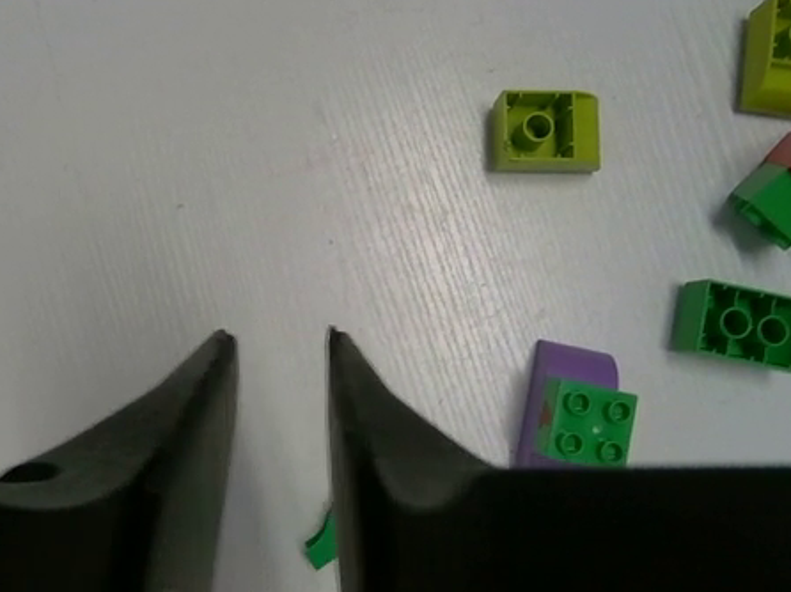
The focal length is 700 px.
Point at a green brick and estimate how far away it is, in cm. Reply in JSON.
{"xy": [742, 323], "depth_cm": 29.4}
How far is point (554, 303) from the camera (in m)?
0.315
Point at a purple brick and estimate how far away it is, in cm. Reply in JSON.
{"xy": [556, 358], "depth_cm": 30.0}
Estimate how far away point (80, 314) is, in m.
0.319
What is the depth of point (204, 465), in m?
0.110
